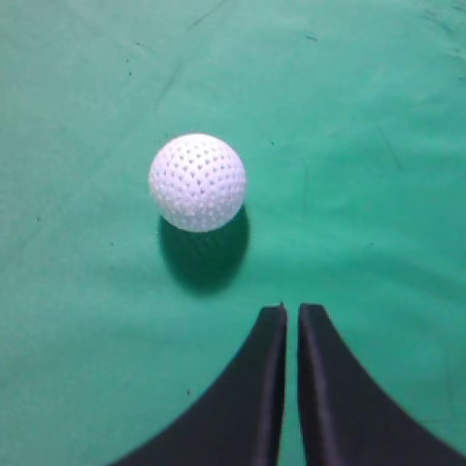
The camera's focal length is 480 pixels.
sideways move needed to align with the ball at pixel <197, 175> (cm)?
left by 3.7
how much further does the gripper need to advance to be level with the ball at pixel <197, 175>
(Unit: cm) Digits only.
7.4
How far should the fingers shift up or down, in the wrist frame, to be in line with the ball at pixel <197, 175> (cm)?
up by 2.3
